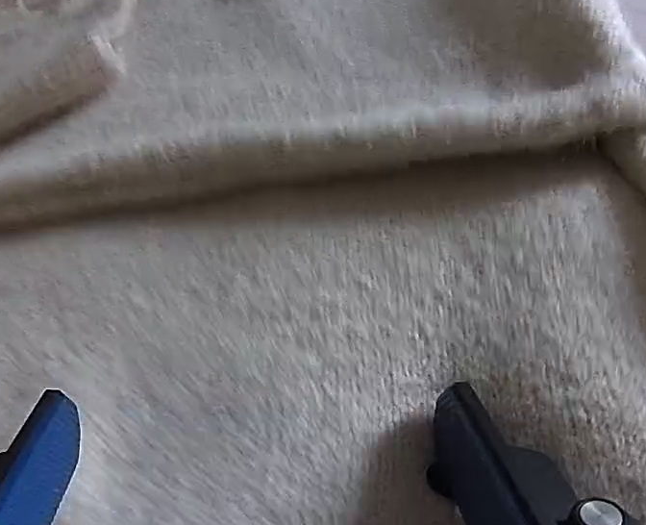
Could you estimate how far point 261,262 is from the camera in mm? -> 171 mm
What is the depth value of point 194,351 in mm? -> 156 mm
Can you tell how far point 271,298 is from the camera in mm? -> 162 mm
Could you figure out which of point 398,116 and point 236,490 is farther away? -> point 398,116
